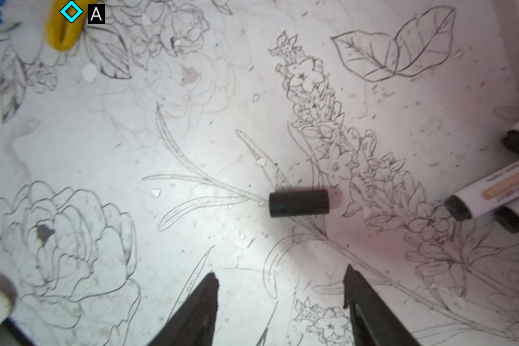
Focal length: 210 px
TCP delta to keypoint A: 13.1 cm left, then 10.7 cm up, then 10.1 cm forward
